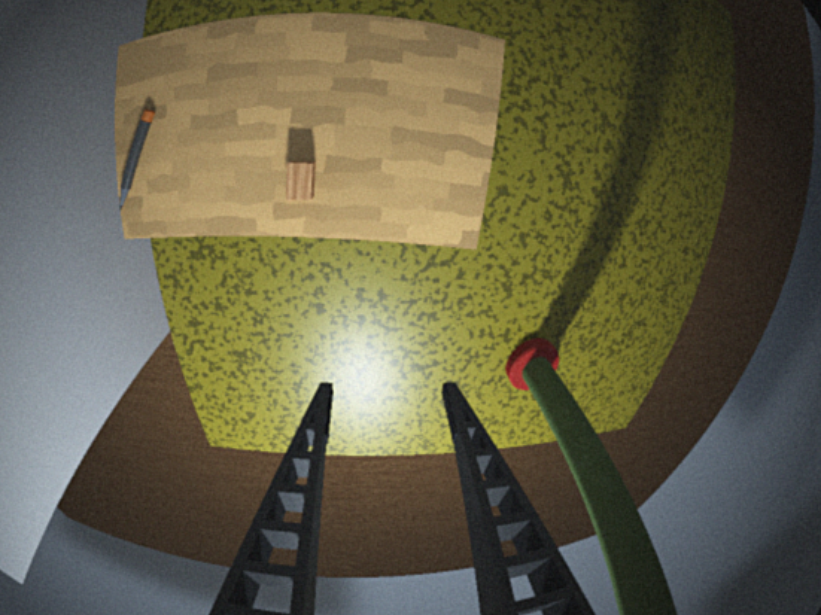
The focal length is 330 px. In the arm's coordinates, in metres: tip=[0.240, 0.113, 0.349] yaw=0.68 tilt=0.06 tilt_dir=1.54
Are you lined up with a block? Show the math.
Block: at (300, 180)
Going straight down, the gripper lands at: (367, 230)
Error right in the image ≈ -0.070 m
Error up in the image ≈ 0.064 m
Image right, in the arm's axes = (cos(yaw), sin(yaw)) = (cos(0.68), sin(0.68)) = (0.778, 0.629)
Image up, in the arm's axes = (-sin(yaw), cos(yaw)) = (-0.629, 0.778)
Move = error right × image right + error up × image up = -0.070 × (0.778, 0.629) + 0.064 × (-0.629, 0.778) = (-0.095, 0.006) m
Target = tip + move = (0.240, 0.113) + (-0.095, 0.006) = (0.145, 0.119) m
Distance to move = √((-0.095)² + 0.006²) = 0.095 m
Lined up (within 0.02 m)? 0.095 ≥ 0.02, so no
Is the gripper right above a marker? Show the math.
Marker: at (136, 154)
Going straight down, the gripper lands at: (367, 230)
Error right in the image ≈ -0.277 m
Error up in the image ≈ 0.120 m
Image right, in the arm's axes = (cos(yaw), sin(yaw)) = (cos(0.68), sin(0.68)) = (0.778, 0.629)
Image up, in the arm's axes = (-sin(yaw), cos(yaw)) = (-0.629, 0.778)
Move = error right × image right + error up × image up = -0.277 × (0.778, 0.629) + 0.120 × (-0.629, 0.778) = (-0.291, -0.081) m
Target = tip + move = (0.240, 0.113) + (-0.291, -0.081) = (-0.051, 0.032) m
Distance to move = √((-0.291)² + (-0.081)²) = 0.302 m
Lined up (within 0.02 m)? 0.302 ≥ 0.02, so no
